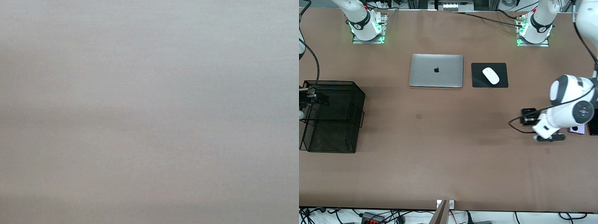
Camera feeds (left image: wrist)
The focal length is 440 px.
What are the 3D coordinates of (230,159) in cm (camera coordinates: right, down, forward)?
(5.0, 3.1, 28.7)

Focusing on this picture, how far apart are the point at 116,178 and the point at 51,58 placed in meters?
0.083

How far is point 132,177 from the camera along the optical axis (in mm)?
273

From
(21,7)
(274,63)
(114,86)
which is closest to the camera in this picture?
(21,7)

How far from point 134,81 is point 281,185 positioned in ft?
0.396

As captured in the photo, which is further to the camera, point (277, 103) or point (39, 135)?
point (277, 103)

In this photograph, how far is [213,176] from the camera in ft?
0.941

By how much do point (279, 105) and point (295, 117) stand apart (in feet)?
0.045

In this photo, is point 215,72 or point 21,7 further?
point 215,72

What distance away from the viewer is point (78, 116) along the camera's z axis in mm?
258

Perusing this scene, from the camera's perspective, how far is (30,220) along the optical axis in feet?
0.856

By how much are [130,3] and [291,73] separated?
0.107 m

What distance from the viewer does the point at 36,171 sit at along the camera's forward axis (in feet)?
0.842

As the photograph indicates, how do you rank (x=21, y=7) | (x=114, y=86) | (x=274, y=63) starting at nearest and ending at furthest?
(x=21, y=7)
(x=114, y=86)
(x=274, y=63)

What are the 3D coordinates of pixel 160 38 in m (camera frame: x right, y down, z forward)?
(0.005, -0.041, 0.262)

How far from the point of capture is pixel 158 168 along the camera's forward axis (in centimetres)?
27.6

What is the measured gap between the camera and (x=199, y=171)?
0.284 metres

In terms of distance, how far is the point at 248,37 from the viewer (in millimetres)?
275

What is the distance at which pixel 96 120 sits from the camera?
10.26 inches

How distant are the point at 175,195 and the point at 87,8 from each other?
0.414 ft

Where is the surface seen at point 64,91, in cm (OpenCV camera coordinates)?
(-4.9, -1.2, 25.3)

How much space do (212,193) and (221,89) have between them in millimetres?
66

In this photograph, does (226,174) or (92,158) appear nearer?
(92,158)
